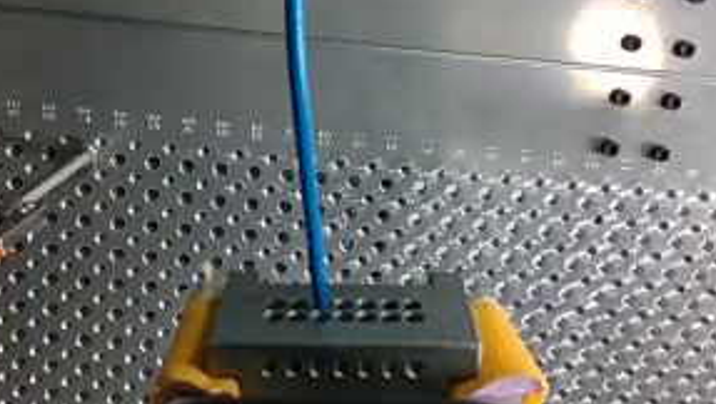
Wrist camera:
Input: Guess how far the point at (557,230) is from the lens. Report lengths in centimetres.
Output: 46.3
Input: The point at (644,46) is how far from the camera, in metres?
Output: 0.433
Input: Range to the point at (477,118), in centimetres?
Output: 44.1
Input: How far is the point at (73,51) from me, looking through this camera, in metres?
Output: 0.421
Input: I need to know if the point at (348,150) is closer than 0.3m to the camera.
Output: no
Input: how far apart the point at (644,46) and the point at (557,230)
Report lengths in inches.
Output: 4.6
